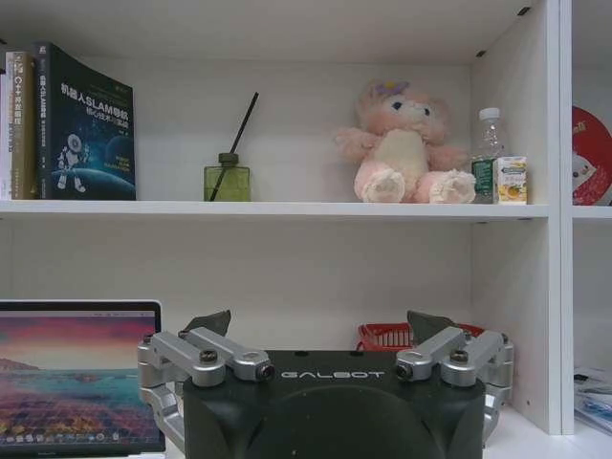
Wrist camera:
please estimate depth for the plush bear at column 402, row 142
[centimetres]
68.1 centimetres

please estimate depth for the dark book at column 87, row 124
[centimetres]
65.6 centimetres

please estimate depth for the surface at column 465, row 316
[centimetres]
79.2 centimetres

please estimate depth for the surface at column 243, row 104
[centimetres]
78.0 centimetres

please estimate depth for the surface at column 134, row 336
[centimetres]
45.8 centimetres

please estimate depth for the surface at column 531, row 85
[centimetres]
59.9 centimetres

